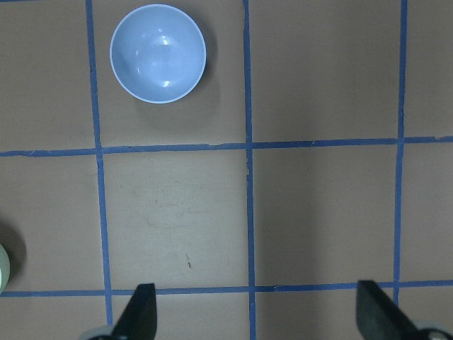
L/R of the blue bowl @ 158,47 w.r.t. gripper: Left
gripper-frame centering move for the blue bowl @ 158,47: Left: 123 mm, up: 206 mm
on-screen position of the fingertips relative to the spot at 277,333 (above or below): Above
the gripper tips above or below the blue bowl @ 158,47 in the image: Below
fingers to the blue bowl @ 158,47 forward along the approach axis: 366 mm
